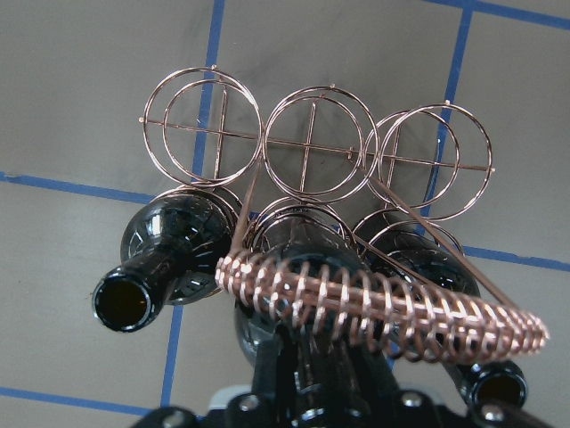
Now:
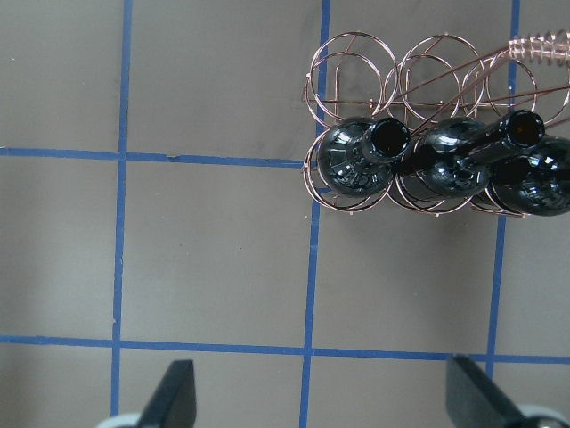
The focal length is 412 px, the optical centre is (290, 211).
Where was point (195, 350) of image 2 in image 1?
[34, 399]
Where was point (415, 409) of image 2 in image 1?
out of view
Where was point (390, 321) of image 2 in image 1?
hidden
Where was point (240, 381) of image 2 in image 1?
out of view
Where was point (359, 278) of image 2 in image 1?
[230, 342]
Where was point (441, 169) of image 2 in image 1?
hidden
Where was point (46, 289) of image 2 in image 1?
out of view
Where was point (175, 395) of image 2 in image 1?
on the gripper
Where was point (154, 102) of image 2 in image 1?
out of view
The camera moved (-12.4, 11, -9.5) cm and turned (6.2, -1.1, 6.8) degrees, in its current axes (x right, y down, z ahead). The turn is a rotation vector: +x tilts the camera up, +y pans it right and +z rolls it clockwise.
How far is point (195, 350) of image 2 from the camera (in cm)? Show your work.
Match in image 1: (34, 399)
Lens distortion: small
With the camera's turn undone = (34, 399) rotated by (-6.2, 1.1, -6.8) degrees = (57, 484)
Shift in x = 57 - 195 = -138 px
Pixels from centre = 57 - 290 = -233 px
Depth = (focal length * move right - pixels from centre * move ahead) / shift = (412 * (-12.4) - (-233) * (-9.5)) / (-138) = (-5108.8 - 2213.5) / (-138) = -7322.3 / (-138) = 53.1 cm
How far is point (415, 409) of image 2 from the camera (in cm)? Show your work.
Match in image 1: out of view, so can't triangulate
Depth: about 53.5 cm
